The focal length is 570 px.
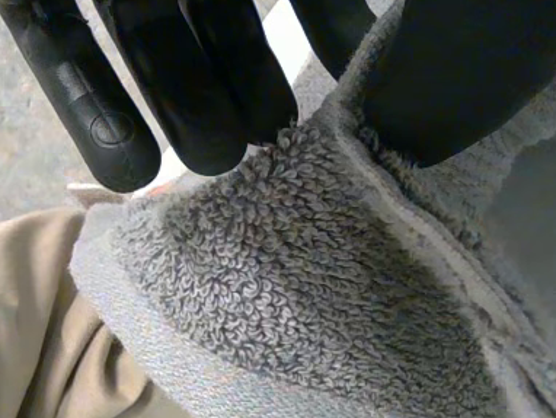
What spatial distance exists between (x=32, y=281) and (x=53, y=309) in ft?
0.046

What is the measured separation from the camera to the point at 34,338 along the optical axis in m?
0.209

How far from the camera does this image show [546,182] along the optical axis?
18.2 centimetres

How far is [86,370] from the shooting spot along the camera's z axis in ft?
0.730

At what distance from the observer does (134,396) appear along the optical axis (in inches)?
9.10

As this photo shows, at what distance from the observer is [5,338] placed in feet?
0.645

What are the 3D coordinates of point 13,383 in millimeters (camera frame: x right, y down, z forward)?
(-91, 60, 199)

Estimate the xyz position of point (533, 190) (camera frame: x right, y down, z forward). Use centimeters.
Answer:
(8.2, -0.6, 18.4)

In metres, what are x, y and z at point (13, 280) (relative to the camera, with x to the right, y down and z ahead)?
(-0.095, 0.026, 0.207)

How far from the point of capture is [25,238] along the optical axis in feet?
0.716

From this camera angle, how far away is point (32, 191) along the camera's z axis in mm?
634

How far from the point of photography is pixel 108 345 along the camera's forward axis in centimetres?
22.7

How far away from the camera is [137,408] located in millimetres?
238
